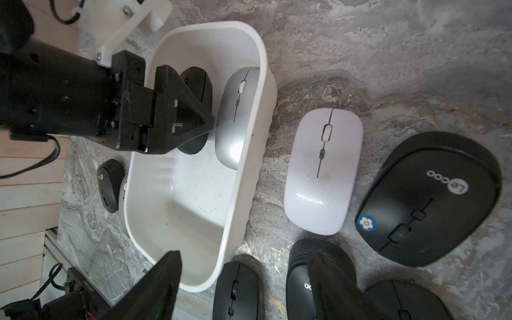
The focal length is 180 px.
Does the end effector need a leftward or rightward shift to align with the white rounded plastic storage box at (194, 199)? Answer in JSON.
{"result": "left"}
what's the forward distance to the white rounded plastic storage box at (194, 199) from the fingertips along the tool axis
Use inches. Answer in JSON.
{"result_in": 5.7}
